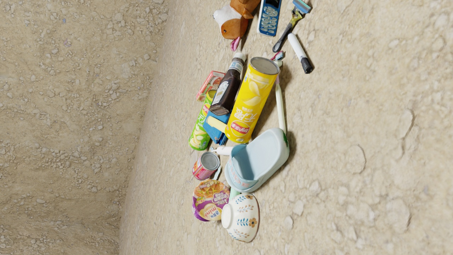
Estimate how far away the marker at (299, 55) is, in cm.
68.4
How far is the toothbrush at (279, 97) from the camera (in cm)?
72.7
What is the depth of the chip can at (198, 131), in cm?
109.5
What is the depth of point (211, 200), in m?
0.863
